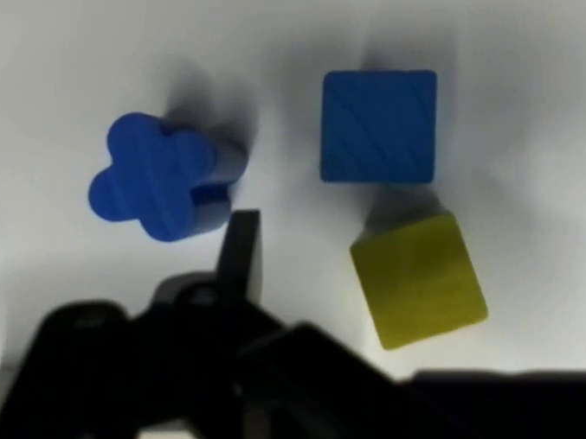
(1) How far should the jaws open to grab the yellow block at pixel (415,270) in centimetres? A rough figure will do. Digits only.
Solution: 3
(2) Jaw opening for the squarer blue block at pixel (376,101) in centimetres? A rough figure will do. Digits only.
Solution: 3
